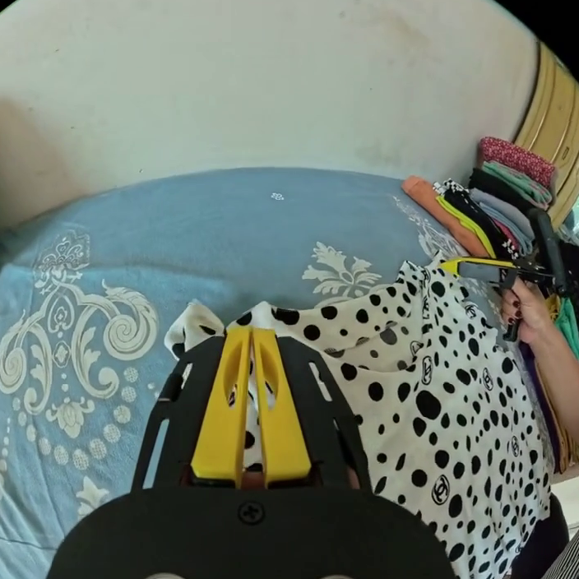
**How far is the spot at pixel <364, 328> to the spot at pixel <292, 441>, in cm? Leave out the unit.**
30.4

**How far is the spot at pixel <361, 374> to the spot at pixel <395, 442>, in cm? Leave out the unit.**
10.2

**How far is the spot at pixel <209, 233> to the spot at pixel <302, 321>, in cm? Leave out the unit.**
22.1

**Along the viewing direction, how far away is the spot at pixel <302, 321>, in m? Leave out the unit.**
0.314

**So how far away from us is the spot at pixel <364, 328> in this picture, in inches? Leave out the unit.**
13.5

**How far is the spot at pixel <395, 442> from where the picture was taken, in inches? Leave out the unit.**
9.4

